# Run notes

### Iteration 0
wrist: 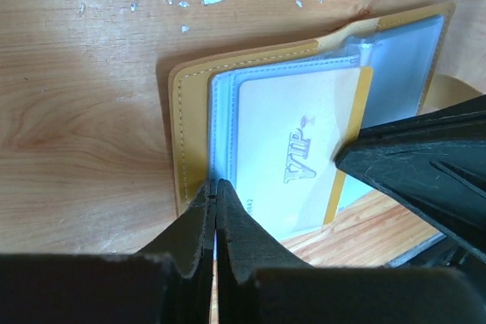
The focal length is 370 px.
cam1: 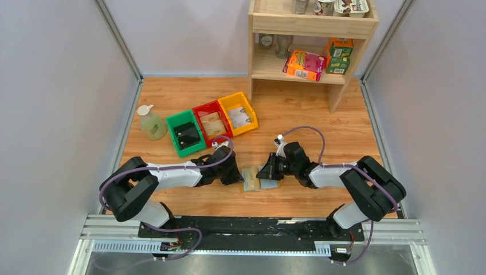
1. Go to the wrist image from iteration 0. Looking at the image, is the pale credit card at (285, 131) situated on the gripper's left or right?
right

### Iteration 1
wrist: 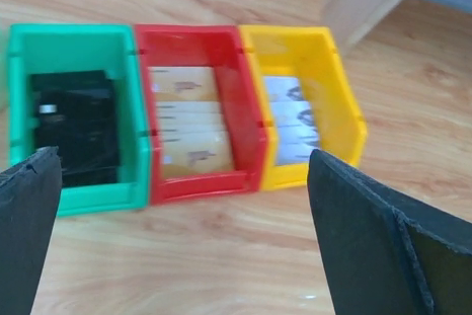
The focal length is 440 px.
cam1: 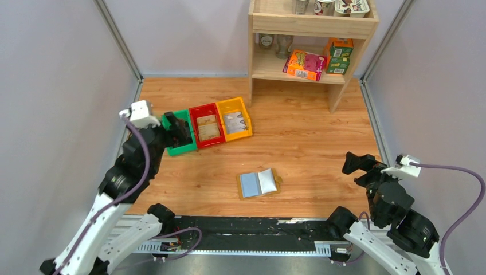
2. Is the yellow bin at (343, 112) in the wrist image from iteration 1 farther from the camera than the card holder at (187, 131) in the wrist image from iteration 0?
yes
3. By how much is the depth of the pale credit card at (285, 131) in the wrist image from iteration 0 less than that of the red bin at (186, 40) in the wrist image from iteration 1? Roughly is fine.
34cm
